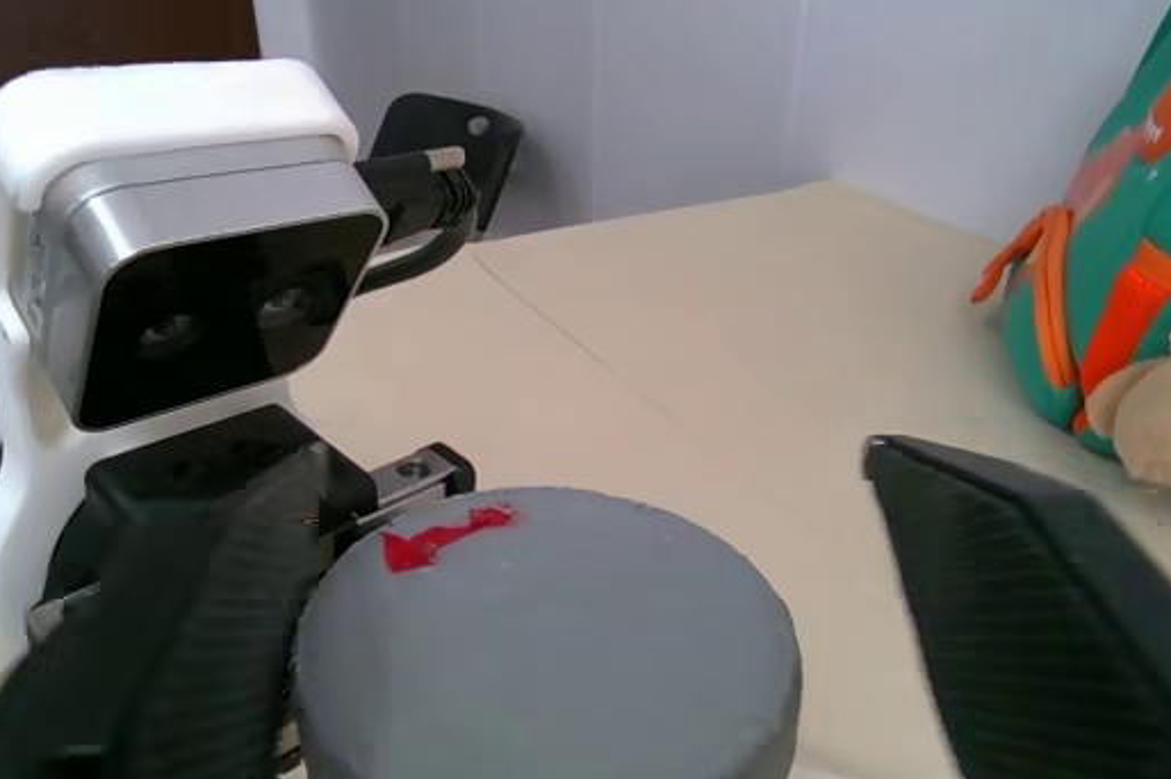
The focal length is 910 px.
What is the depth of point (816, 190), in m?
0.834
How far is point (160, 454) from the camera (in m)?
0.147
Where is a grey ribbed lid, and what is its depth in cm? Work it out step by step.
Position in the image: (550, 714)
Edge pixels: (299, 695), (798, 695)
Apparent size = 798 - 299 = 499 px
Physical size ≈ 4.6 cm
Depth = focal length × physical size / apparent size = 910 × 4.6 / 499 = 8.4 cm
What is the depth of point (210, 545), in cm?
7.3
